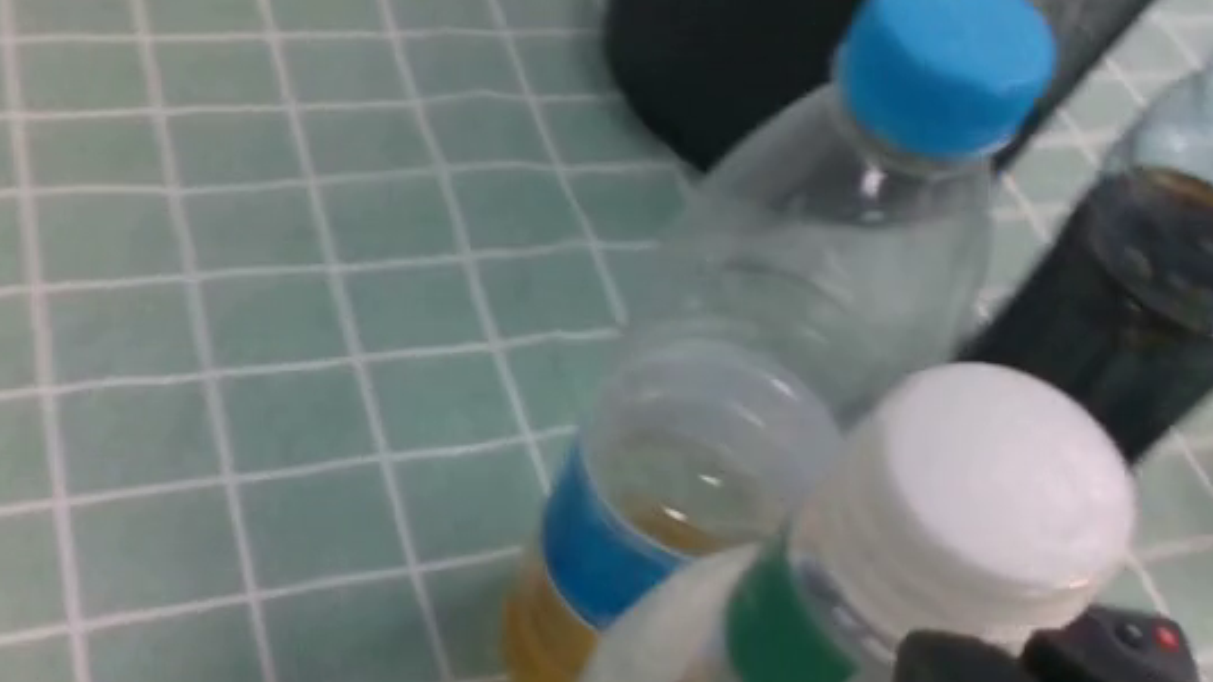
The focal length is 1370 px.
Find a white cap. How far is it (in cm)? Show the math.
Pixel: (971, 514)
Endpoints: (868, 422), (1067, 621)
Apparent span = sqrt((1067 - 868)^2 + (621 - 422)^2) = 281 px
Real span: about 3.5 cm
Distance from the camera = focal length * real span / apparent span = 1370 * 3.5 / 281 = 17.1 cm
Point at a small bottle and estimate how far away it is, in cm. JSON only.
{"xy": [830, 253], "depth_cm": 24.5}
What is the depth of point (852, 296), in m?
0.25
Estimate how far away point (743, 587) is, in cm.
20.5
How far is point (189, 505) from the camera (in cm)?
40.3
